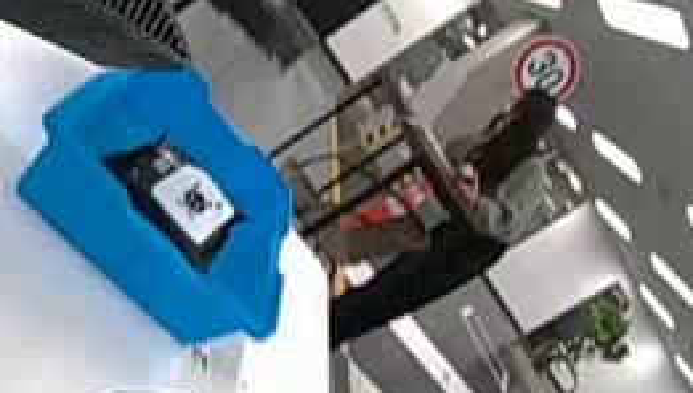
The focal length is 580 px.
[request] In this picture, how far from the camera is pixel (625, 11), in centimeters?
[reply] 419.1 cm
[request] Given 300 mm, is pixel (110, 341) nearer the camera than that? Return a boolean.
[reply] false
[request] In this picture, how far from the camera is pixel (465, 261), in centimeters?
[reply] 203.2 cm
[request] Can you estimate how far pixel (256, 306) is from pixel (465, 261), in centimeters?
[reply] 159.8 cm
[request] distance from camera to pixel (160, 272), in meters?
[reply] 0.451 m
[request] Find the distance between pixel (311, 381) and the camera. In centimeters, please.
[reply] 66.9 cm
